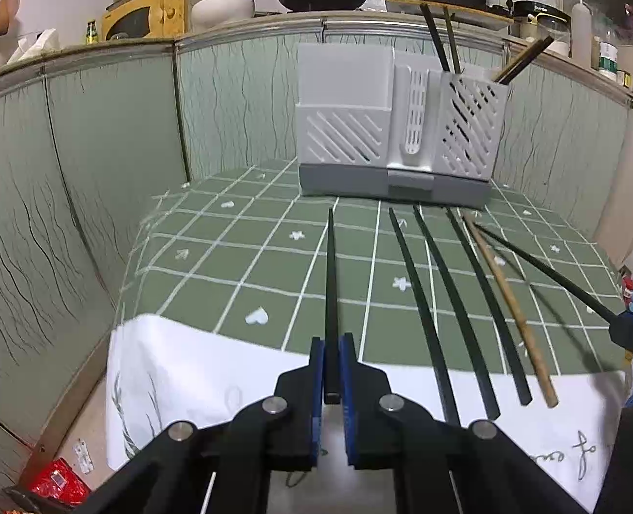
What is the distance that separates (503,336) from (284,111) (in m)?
0.741

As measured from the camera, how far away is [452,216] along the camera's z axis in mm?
309

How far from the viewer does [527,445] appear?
0.356 ft

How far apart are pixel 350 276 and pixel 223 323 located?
0.335ft

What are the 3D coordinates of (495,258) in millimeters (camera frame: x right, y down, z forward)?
(171, -1, 251)

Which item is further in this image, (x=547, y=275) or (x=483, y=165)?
(x=483, y=165)

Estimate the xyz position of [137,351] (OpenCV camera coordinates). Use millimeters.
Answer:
(-126, 63, 175)

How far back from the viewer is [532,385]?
0.142 meters

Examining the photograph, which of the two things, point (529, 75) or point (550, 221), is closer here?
point (550, 221)

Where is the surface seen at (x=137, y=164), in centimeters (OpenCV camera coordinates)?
(-48.3, -25.6, 67.8)

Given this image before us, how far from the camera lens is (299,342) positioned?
7.20 inches

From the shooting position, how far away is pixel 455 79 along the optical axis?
0.834ft

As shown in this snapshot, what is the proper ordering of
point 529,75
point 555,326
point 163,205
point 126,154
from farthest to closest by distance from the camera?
point 126,154 → point 529,75 → point 163,205 → point 555,326

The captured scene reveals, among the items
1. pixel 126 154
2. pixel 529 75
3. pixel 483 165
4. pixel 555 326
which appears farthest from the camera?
pixel 126 154

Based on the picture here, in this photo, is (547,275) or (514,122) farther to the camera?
(514,122)

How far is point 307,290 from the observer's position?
0.221 meters

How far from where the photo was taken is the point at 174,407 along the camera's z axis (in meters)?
0.140

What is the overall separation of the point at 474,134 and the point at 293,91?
21.59 inches

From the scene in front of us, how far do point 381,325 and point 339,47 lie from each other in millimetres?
290

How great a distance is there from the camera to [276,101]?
0.717 m

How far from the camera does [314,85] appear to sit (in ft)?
0.989

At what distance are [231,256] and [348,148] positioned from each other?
177mm

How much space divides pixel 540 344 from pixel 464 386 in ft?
0.264
